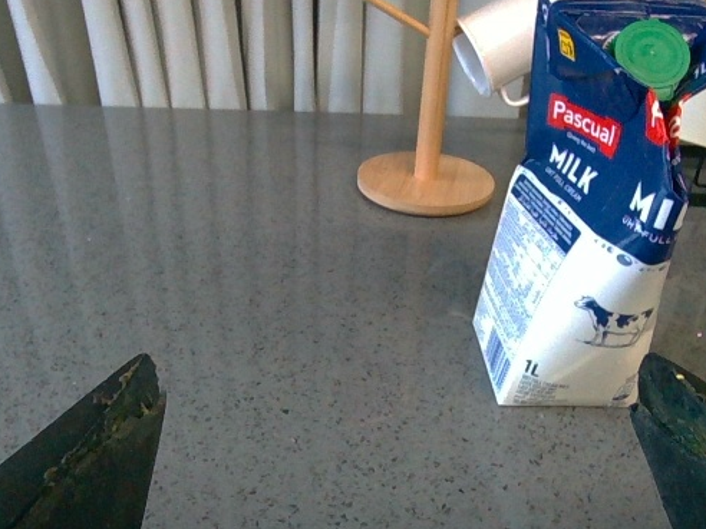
Width across the green cap, please. A rough figure will do.
3cm or so.
How far is the wooden mug tree at (428, 182) from where the picture was taken? A rough figure will do.
Close to 53cm.
between the green cap and the cup at (491, 46) which is further from camera
The cup is deeper.
